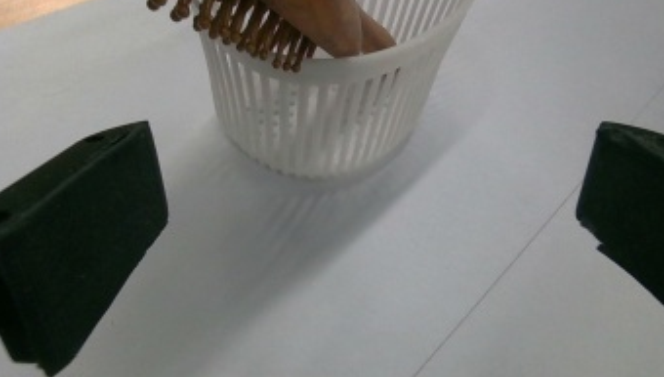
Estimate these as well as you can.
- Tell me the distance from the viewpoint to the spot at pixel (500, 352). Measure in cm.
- 19.6 cm from the camera.
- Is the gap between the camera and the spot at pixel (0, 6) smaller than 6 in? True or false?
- False
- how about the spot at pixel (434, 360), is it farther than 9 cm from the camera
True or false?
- True
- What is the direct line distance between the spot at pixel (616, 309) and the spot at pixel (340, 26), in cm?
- Best guess: 20.0 cm.
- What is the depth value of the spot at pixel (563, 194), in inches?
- It's about 9.7 in away.
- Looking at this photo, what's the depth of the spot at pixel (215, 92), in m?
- Its depth is about 0.205 m.
